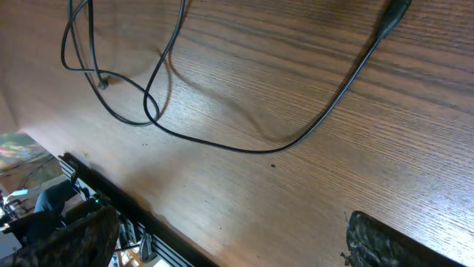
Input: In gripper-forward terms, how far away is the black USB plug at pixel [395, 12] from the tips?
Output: 8.1cm
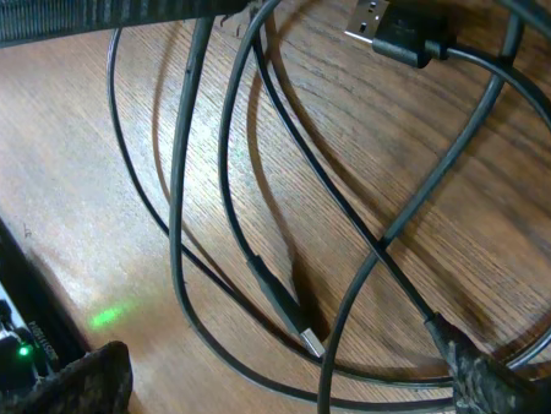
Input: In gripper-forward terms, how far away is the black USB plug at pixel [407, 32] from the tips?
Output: 5.3cm
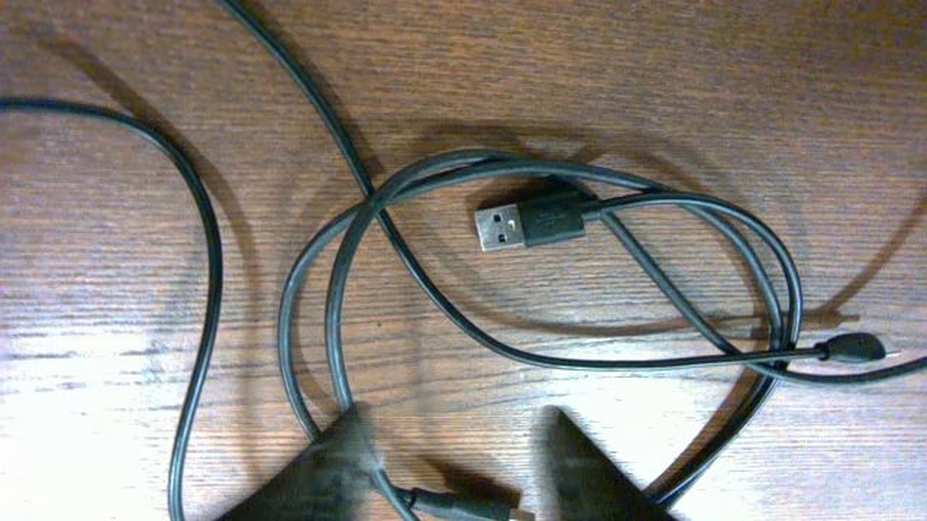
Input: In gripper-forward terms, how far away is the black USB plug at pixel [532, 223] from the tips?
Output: 5.5cm
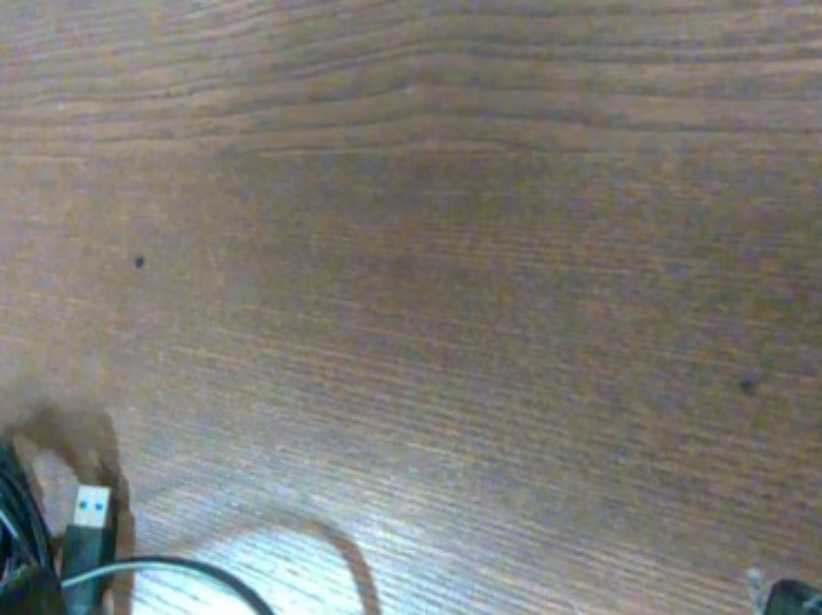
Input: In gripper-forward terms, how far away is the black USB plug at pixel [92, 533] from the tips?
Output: 11.5cm
